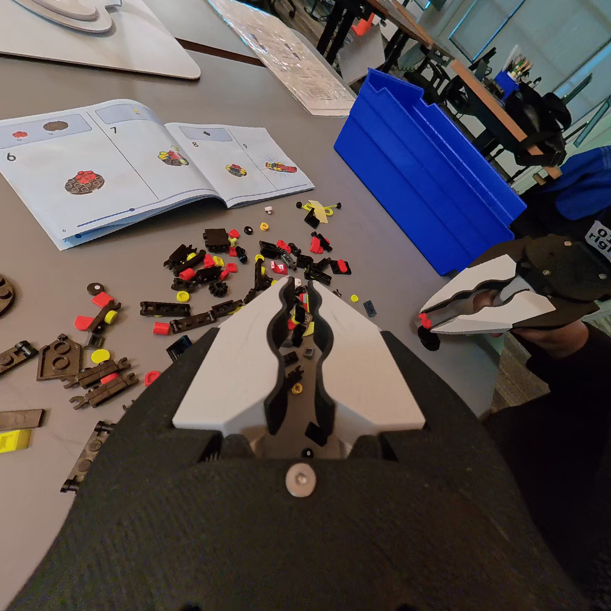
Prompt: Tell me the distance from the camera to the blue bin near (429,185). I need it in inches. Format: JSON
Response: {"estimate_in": 13.5}

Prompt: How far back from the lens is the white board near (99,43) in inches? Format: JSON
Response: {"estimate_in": 9.8}

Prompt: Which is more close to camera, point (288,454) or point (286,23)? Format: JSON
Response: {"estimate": "point (288,454)"}

